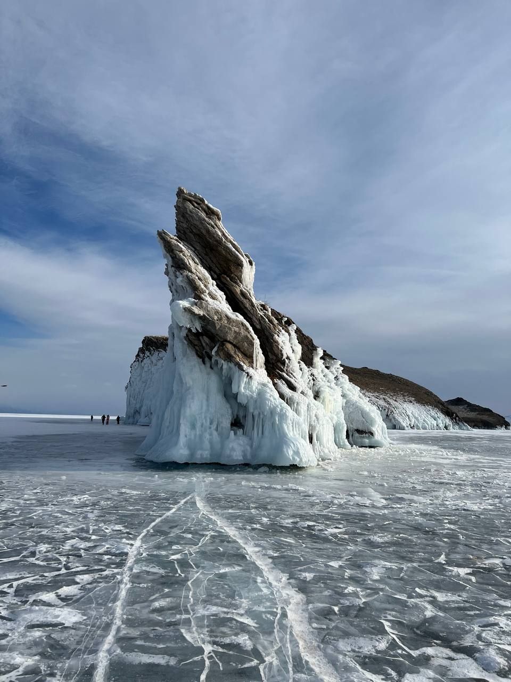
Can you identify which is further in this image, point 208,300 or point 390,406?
point 390,406

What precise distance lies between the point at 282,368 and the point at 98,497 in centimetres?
1203

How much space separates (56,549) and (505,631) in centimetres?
628

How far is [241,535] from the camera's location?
25.5ft

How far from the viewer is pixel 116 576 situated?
5840 millimetres

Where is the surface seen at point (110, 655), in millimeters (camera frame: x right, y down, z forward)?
(-1332, 2881, 3986)

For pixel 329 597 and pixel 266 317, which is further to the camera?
pixel 266 317

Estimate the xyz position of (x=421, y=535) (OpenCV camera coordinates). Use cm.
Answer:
(303, 356, 794)

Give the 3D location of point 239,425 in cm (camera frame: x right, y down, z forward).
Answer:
(-70, 363, 1869)

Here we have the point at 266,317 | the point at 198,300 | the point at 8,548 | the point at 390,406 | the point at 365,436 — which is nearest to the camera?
the point at 8,548

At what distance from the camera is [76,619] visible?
4660mm

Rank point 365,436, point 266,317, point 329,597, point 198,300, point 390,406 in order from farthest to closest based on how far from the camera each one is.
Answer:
1. point 390,406
2. point 365,436
3. point 266,317
4. point 198,300
5. point 329,597

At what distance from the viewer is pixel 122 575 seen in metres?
5.90

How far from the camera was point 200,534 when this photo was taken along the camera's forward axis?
7.86 meters

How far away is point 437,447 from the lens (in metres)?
31.0

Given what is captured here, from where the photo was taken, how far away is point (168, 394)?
68.0 ft

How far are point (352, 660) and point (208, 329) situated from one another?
605 inches

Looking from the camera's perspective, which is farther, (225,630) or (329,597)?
(329,597)

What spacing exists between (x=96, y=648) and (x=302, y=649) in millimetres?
1951

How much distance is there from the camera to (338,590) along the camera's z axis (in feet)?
18.1

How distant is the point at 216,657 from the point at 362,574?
2.81 metres

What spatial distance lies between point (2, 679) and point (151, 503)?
6.84 metres

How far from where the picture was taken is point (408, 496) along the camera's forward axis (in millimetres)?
11750
